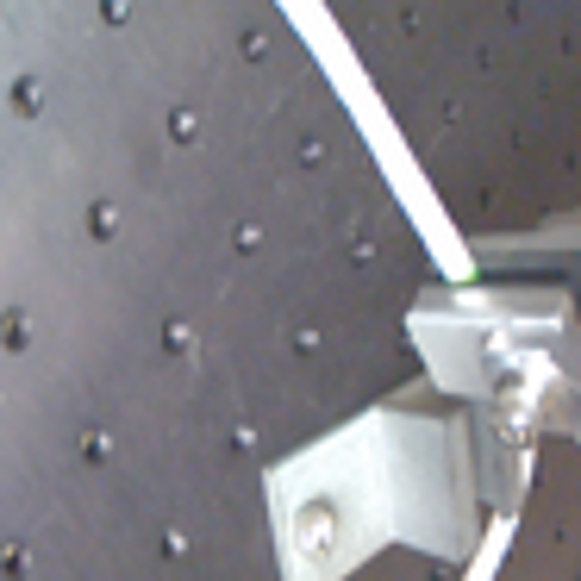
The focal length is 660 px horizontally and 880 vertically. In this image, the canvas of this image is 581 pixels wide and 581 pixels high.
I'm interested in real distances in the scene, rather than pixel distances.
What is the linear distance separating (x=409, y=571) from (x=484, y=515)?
0.119 feet

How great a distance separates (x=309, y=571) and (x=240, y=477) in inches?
1.03

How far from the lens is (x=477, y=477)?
0.17 m

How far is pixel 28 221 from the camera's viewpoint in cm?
12.0

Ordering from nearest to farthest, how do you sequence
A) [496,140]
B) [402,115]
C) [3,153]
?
[3,153] < [402,115] < [496,140]

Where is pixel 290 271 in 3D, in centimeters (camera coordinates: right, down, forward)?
(0.0, -0.3, 15.7)

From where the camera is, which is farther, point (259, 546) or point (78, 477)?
point (259, 546)

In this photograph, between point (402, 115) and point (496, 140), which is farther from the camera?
point (496, 140)

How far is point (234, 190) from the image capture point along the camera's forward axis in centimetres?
14.8

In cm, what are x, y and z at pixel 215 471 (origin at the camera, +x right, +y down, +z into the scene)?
(-1.7, 3.0, 14.4)

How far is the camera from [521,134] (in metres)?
0.21

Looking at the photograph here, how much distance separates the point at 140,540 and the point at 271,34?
0.09 meters

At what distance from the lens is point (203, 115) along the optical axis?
0.14 metres

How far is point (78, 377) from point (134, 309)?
1.6 cm

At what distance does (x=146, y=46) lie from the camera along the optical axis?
136 mm

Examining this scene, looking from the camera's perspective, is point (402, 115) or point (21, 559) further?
point (402, 115)

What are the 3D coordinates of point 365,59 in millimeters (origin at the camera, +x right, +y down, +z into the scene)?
(20, -47, 172)

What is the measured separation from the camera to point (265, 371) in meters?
0.15

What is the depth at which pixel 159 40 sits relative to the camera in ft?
0.45

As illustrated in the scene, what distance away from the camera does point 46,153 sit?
12.3 cm

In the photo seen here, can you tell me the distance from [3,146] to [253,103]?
0.06 metres

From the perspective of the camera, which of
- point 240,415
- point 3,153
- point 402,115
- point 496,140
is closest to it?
point 3,153

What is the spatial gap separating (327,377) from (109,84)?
0.07m
